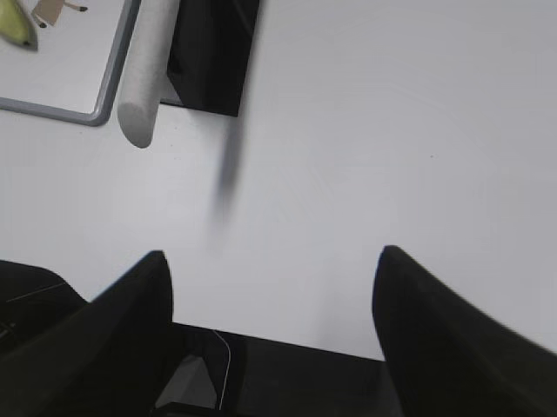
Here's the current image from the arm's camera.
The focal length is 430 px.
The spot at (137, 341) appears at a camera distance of 4 in.
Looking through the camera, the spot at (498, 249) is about 15 in away.
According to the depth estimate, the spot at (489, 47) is 16 in from the camera.
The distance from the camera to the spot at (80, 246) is 15 in.
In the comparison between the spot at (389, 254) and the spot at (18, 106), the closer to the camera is the spot at (389, 254).
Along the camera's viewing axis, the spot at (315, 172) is 15 in out.
